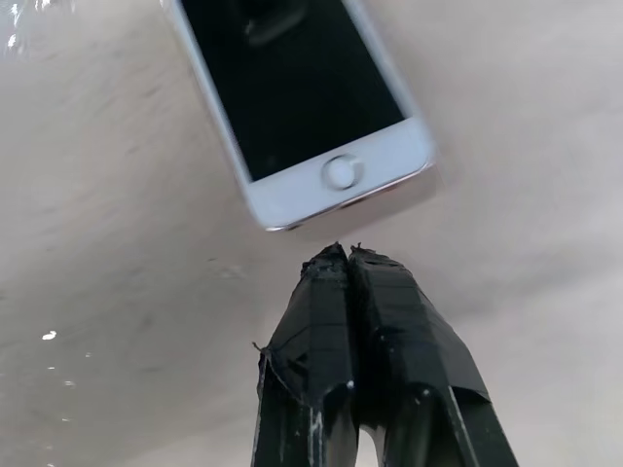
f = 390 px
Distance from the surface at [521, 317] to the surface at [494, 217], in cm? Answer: Just about 3.2 cm.
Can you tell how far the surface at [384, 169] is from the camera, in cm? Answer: Depth: 11.4 cm.
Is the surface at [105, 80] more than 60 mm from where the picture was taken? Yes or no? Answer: yes
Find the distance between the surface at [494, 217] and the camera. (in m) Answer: 0.121 m, roughly.
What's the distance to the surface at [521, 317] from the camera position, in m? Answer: Close to 0.116 m.
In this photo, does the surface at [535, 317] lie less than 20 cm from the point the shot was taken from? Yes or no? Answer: yes
